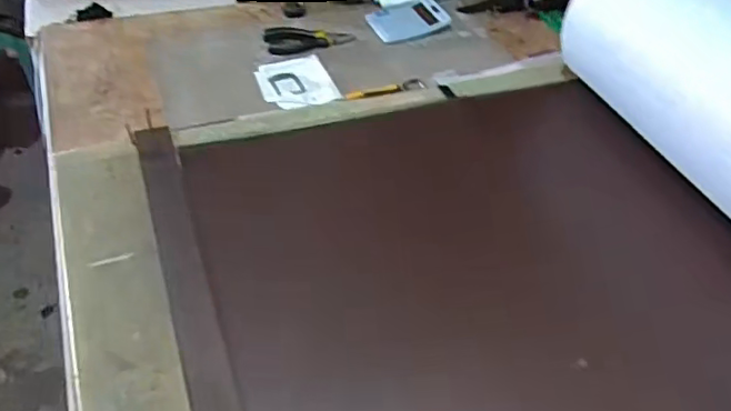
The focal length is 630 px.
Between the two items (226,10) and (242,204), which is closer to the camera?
(242,204)

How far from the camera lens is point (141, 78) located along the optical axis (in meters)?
0.976

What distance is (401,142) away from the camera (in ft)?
2.798

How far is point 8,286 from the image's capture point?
1625 mm

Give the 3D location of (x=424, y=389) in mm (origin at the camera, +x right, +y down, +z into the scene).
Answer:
(64, 198, 676)

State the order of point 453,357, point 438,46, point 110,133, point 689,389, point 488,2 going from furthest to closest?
point 488,2
point 438,46
point 110,133
point 453,357
point 689,389

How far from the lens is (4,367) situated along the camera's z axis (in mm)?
1523

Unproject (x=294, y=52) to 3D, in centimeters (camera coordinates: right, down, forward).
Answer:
(-11.8, -25.6, 105.3)

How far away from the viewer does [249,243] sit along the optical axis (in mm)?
719

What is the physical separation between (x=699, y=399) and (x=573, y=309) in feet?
0.493

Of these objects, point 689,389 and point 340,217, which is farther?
point 340,217

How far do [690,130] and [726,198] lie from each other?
0.091m

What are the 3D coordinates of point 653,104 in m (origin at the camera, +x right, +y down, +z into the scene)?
(0.368, -0.128, 0.800)

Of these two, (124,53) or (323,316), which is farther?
(124,53)

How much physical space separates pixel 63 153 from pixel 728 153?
830 mm

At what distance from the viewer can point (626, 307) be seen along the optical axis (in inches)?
26.99

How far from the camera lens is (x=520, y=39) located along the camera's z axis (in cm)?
115.3

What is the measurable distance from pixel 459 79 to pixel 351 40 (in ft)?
0.710

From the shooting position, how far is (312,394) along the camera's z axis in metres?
0.619

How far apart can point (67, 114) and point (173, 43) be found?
0.225m

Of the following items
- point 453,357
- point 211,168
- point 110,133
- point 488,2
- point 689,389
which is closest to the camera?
point 689,389

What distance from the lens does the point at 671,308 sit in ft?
2.188

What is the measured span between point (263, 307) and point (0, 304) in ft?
4.077
